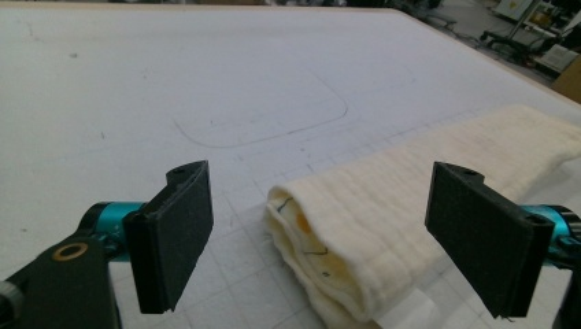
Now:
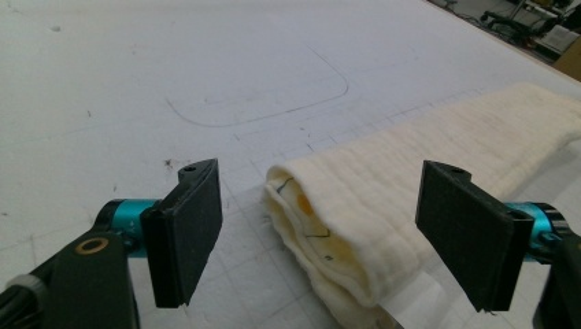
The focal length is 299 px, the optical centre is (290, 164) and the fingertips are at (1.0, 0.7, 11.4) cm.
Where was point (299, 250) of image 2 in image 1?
[298, 266]
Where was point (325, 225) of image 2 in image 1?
[322, 243]
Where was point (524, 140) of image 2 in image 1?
[516, 161]
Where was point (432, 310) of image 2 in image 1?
[425, 325]
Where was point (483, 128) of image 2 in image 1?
[476, 149]
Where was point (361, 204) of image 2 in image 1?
[356, 224]
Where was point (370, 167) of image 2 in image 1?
[366, 188]
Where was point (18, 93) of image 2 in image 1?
[38, 116]
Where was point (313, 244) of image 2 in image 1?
[311, 261]
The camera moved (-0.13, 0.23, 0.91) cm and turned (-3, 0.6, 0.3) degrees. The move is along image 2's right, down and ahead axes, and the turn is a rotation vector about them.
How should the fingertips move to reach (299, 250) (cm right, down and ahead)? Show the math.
Match in image 1: (298, 266)
Lens distortion: small
Without the rotation = (298, 266) rotated by (3, -0.6, -0.3) degrees = (295, 249)
Parallax in x = 295 − 299 = -4 px, too small to triangulate
Depth by eye ≈ 12.4 cm
Right of the camera = (x − centre x) × depth / focal length = (299 − 290) × 12.4 / 299 = 0.4 cm
Down from the camera = (y − centre y) × depth / focal length = (250 − 164) × 12.4 / 299 = 3.6 cm
Offset = (right, down, depth) − fingertips = (0.4, 3.6, 12.4) − (1.0, 0.7, 11.4) = (-0.6, 2.9, 1.0) cm
Between the fingers? no
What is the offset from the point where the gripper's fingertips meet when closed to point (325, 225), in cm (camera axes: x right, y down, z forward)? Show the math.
Match in image 1: (322, 243)
Lens distortion: small
Without the rotation = (322, 243) rotated by (3, -0.6, -0.3) degrees = (319, 226)
Parallax in x = 319 − 325 = -6 px, too small to triangulate
Depth by eye ≈ 11.3 cm
Right of the camera = (x − centre x) × depth / focal length = (325 − 290) × 11.3 / 299 = 1.3 cm
Down from the camera = (y − centre y) × depth / focal length = (225 − 164) × 11.3 / 299 = 2.3 cm
Offset = (right, down, depth) − fingertips = (1.3, 2.3, 11.3) − (1.0, 0.7, 11.4) = (0.3, 1.6, -0.1) cm
Between the fingers? maybe
